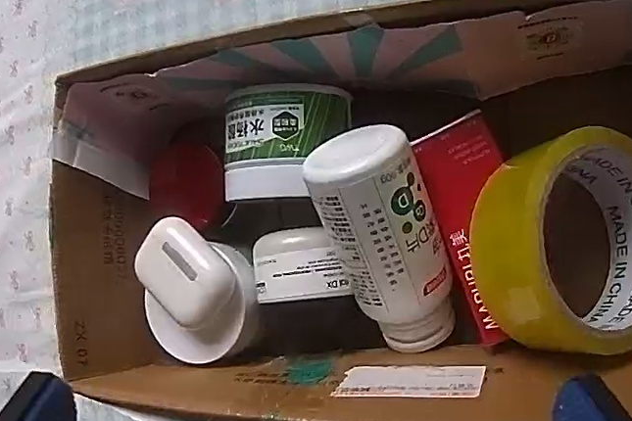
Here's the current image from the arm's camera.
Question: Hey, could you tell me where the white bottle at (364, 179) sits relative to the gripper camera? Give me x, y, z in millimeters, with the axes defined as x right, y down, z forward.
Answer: (23, -15, 244)

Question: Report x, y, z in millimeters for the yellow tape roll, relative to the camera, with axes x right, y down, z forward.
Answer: (147, -14, 249)

